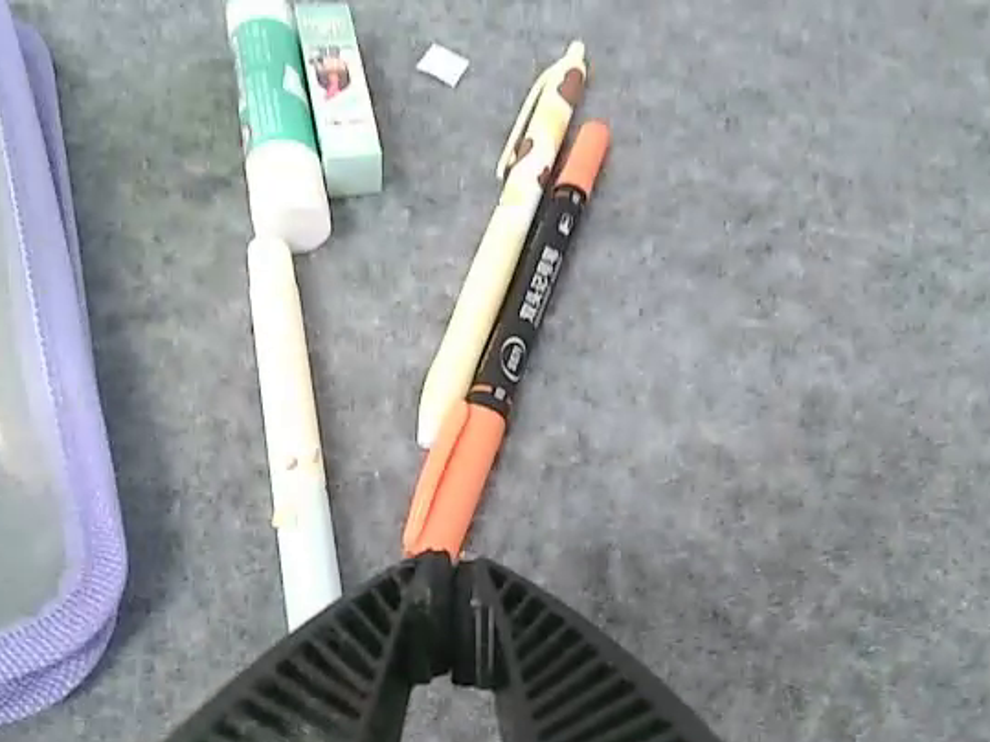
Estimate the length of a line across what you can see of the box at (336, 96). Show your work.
Physical size ≈ 1.5 cm
Edges: (311, 102), (367, 91)
Size in pixels = √((367 − 311)² + (102 − 91)²) = 57 px
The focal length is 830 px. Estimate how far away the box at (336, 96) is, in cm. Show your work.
Depth = focal length × physical size / size in pixels = 830 × 1.5 / 57 = 21.8 cm
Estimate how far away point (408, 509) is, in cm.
19.3
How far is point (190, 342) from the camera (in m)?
0.21
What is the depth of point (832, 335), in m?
0.21
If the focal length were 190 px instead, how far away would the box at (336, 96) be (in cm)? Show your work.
Depth = focal length × physical size / size in pixels = 190 × 1.5 / 57 = 5.0 cm
